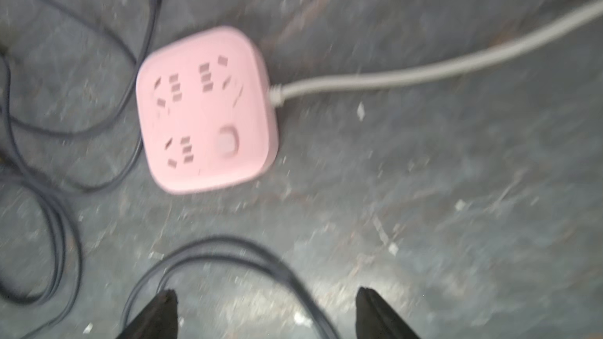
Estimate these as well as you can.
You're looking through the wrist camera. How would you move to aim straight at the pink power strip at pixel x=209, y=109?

left 4.1cm, up 3.2cm

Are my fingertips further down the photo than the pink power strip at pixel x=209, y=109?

yes

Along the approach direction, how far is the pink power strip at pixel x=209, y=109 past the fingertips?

11.1cm

